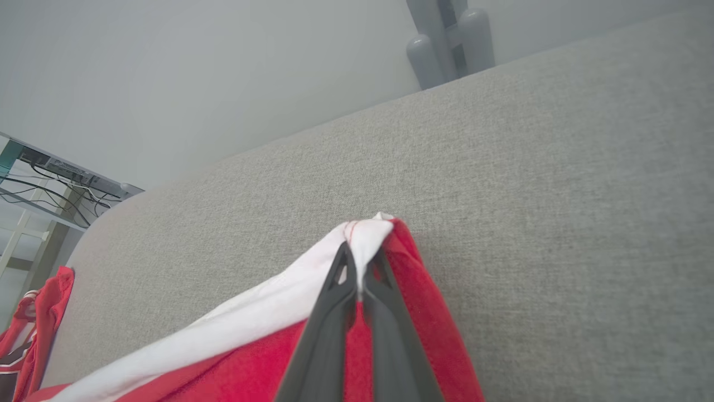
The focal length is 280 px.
Which is the more distant of the surface at <57, 68> and the surface at <413, 219>?
The surface at <57, 68>.
How far are the surface at <636, 330> and the surface at <57, 68> from each other? No need to be exact.
0.81 metres.
depth from camera for the surface at <218, 264>
No need to be exact.
0.25 metres.
The surface at <210, 257> and the surface at <143, 277>: which of them is farther from the lens?
The surface at <143, 277>.
Ranking the surface at <636, 330> and the surface at <189, 97> by distance from the camera, which comes out farther?
The surface at <189, 97>.
Distance, the surface at <218, 264> to the surface at <413, 219>? No need to be exact.
0.18 metres.
